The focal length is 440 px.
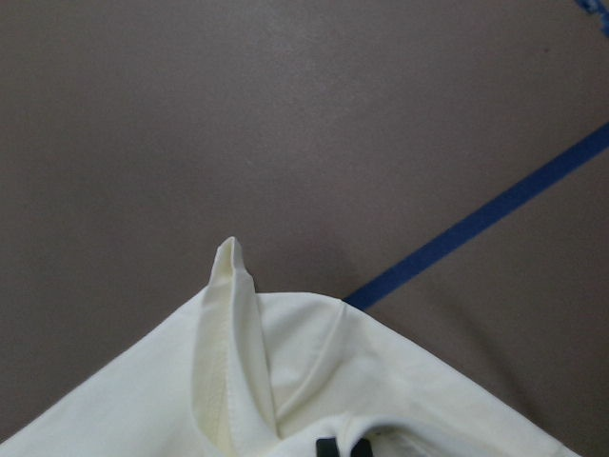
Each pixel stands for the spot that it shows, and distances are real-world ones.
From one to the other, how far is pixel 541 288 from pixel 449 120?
9.3cm

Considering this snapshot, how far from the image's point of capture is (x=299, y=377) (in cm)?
20.6

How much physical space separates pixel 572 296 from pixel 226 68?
0.209 metres

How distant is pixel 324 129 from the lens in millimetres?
231

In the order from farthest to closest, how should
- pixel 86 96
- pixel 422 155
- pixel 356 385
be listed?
pixel 86 96, pixel 422 155, pixel 356 385

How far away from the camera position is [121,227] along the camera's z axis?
0.757 feet

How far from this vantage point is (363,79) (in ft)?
0.766

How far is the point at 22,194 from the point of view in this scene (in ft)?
0.785

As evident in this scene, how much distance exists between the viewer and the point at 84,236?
23.2 cm

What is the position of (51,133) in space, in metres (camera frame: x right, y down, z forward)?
(-0.141, -0.052, 0.244)

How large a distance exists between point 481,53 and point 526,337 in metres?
0.145

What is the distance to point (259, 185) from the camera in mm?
228

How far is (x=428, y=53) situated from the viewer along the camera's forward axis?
0.233 metres

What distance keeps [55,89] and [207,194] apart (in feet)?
0.362

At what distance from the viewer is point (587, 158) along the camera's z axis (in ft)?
0.708

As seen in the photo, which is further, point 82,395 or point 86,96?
point 86,96

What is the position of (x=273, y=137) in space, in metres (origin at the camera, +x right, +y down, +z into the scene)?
(-0.017, -0.047, 0.232)

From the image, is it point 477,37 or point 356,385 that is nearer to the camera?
point 356,385

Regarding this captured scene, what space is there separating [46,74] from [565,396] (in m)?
0.317

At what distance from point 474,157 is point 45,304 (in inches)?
9.14

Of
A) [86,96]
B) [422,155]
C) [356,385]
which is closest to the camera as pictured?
[356,385]

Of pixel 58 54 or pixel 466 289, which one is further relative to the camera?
pixel 58 54

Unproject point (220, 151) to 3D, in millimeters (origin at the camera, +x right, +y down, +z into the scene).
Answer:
(-45, -40, 233)
